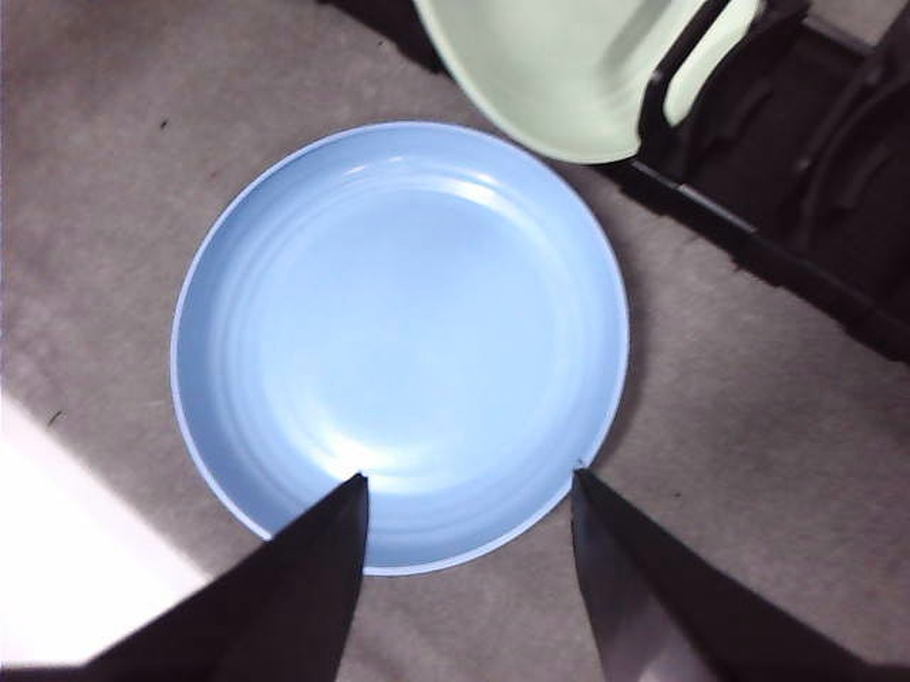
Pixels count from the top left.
> Approach-axis distance from fingertips to the blue plate at x=398, y=341, please. [meters]
0.18
> Determine if the blue plate at x=398, y=341 is positioned left of the end effector. Return a boolean.
true
> How far ahead, along the approach direction, is the green plate at x=569, y=71 from the gripper fingers (meters)?
0.20
> Should the end effector go left or right so it's aligned with the green plate at x=569, y=71?
right
